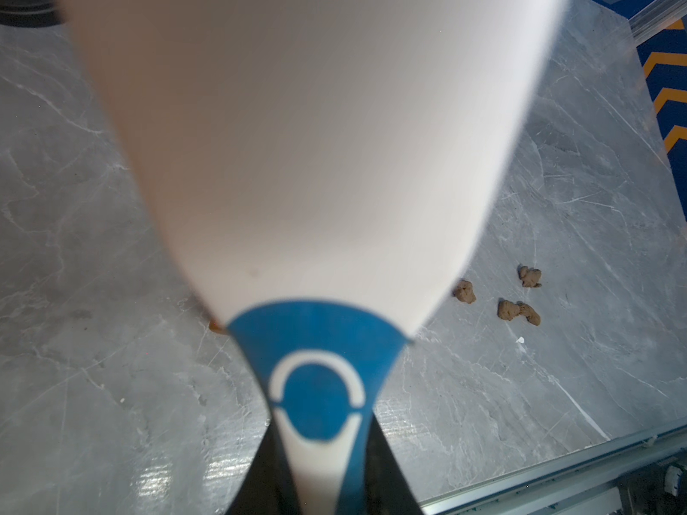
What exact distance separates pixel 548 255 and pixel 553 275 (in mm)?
24

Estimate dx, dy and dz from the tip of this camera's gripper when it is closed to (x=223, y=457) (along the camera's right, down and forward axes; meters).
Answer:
(-0.084, 0.091, 0.116)

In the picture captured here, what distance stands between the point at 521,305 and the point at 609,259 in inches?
8.16

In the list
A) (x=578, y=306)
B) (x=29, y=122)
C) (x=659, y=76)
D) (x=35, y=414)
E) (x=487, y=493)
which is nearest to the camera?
(x=35, y=414)

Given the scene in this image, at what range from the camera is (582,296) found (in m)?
0.408

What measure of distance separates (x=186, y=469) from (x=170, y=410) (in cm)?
4.1

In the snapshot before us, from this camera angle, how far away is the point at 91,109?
211 millimetres

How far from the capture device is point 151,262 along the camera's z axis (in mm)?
212

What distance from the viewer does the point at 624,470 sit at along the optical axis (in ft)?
1.260

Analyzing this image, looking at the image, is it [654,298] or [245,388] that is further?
[654,298]

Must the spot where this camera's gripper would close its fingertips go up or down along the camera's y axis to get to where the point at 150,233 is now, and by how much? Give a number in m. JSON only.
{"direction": "up", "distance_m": 0.067}

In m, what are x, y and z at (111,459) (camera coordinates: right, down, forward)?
(-0.156, 0.127, 0.185)

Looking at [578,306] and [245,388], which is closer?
[245,388]

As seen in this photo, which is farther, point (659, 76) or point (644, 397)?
point (659, 76)

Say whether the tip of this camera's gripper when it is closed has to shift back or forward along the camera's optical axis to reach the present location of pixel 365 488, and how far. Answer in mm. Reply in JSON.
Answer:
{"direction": "back", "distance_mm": 29}

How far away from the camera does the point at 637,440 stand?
0.403 m

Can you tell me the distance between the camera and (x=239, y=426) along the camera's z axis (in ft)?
0.718

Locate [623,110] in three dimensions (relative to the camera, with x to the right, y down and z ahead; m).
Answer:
(0.489, -0.243, 0.537)

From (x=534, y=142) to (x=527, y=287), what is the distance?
7.77 inches

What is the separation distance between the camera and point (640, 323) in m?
0.448

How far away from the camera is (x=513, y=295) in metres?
0.358

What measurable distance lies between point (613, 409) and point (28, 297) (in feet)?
2.017

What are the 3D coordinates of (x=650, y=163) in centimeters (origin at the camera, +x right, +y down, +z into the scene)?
(53.5, -15.5, 54.0)

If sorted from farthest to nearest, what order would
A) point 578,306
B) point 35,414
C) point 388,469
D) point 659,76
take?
point 659,76
point 578,306
point 35,414
point 388,469

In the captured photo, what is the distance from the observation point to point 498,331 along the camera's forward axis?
0.340 meters

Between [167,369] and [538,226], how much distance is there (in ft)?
1.460

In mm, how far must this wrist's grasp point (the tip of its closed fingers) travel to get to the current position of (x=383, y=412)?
196
